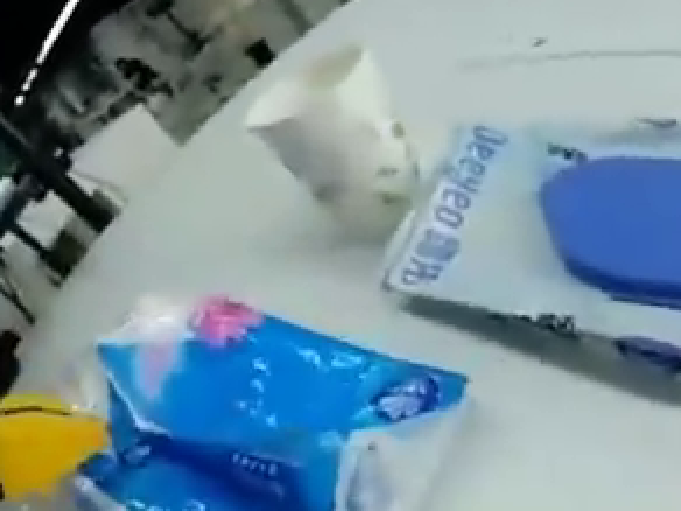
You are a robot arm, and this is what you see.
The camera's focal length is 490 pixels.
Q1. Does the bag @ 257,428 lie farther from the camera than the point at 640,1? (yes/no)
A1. No

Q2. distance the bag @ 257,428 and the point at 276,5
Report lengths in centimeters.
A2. Roughly 431.6 centimeters.

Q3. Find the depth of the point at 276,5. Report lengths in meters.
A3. Looks like 3.820 meters.

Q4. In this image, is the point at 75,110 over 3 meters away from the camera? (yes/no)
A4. Yes

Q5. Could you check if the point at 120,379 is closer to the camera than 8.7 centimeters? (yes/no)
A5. No

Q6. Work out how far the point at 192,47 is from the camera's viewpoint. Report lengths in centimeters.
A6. Approximately 466.4 centimeters.

